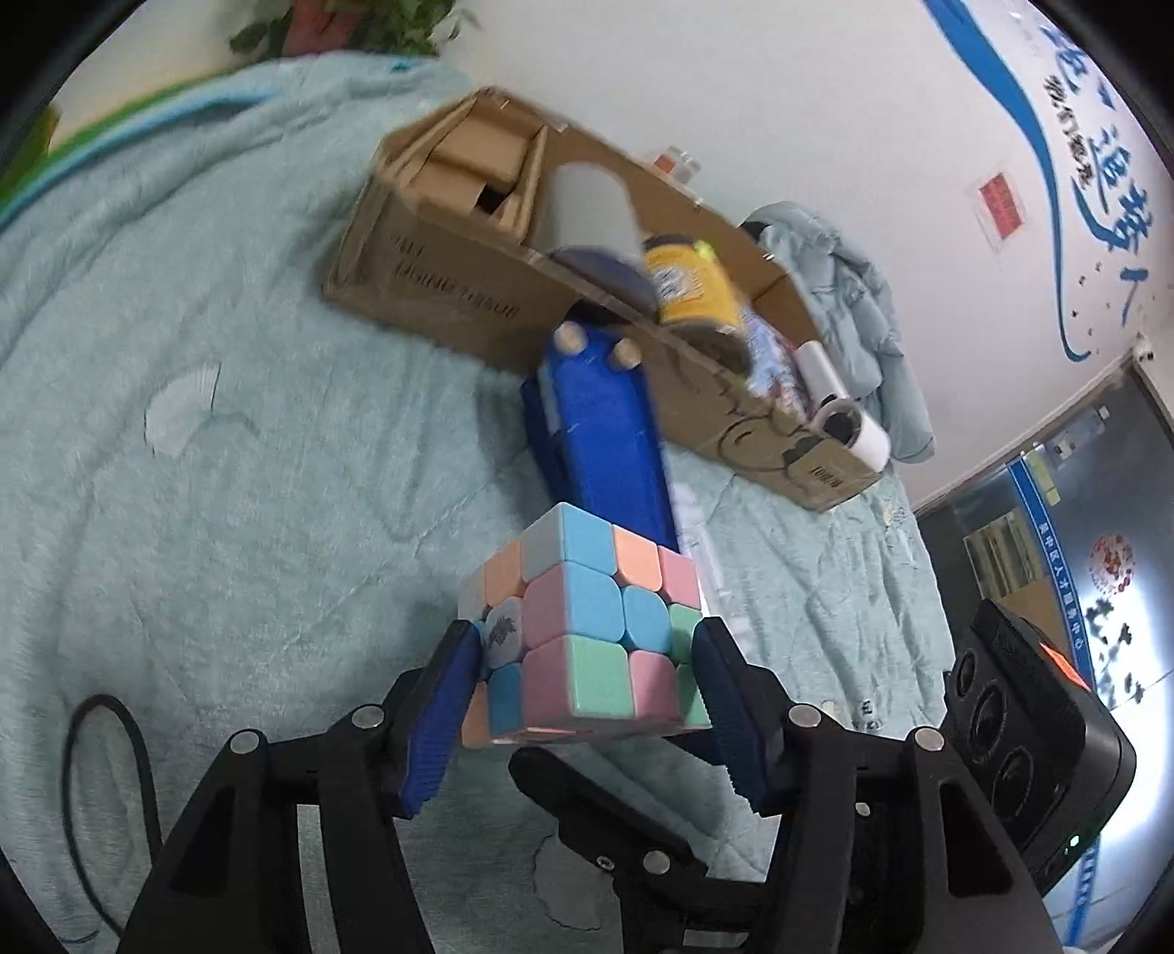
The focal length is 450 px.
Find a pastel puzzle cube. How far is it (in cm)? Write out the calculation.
Pixel: (569, 534)
Endpoints: (521, 544), (613, 537)
Size in pixels = sqrt((613 - 521)^2 + (544 - 537)^2) = 92 px
Actual size: about 2.4 cm
Depth = focal length * actual size / size in pixels = 450 * 2.4 / 92 = 11.7 cm
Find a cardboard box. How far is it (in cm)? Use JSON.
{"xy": [438, 273], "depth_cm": 19.1}
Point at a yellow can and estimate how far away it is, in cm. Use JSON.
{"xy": [695, 289], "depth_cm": 25.8}
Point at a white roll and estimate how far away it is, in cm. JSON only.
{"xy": [850, 432], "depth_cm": 32.3}
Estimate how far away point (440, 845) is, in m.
0.12
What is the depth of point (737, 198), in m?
0.86
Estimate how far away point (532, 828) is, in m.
0.13
